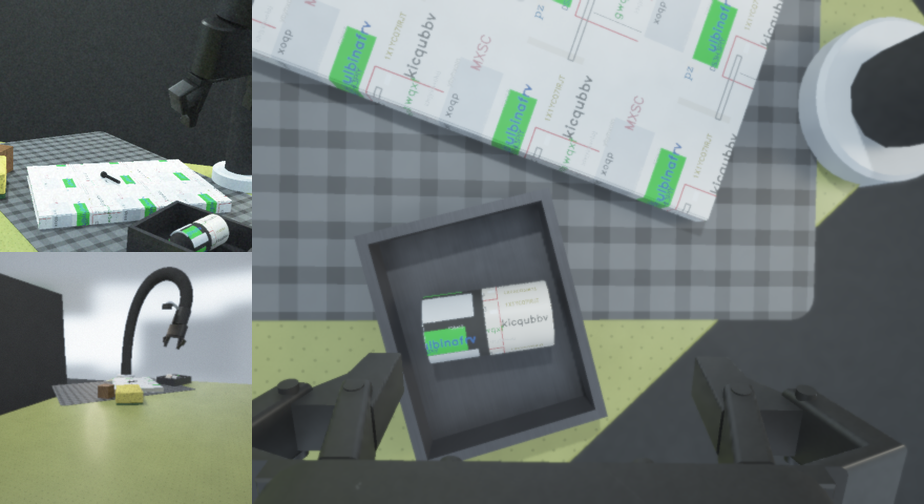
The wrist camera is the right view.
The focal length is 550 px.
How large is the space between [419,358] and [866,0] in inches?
12.77

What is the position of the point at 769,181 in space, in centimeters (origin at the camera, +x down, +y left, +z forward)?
(-4.0, -10.3, 32.0)

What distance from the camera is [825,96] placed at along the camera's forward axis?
0.994ft

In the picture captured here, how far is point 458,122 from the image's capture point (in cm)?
27.2

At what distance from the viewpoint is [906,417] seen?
50.86 inches

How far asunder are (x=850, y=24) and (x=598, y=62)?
6.16 inches

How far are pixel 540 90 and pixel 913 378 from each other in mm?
1321

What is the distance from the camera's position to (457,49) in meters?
0.271

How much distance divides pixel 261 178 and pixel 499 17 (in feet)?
0.478

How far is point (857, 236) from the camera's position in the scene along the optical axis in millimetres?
1261

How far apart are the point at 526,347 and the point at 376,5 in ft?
0.599

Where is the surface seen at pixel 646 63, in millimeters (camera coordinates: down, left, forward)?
(-98, -30, 289)

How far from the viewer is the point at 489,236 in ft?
0.945

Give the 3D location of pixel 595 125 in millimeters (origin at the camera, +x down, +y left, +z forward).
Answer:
(-65, -4, 284)

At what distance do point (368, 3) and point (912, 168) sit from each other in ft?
0.982

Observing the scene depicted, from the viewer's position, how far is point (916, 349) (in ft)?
4.244

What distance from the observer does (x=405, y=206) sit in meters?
0.283

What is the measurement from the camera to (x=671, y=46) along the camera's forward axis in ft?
0.955
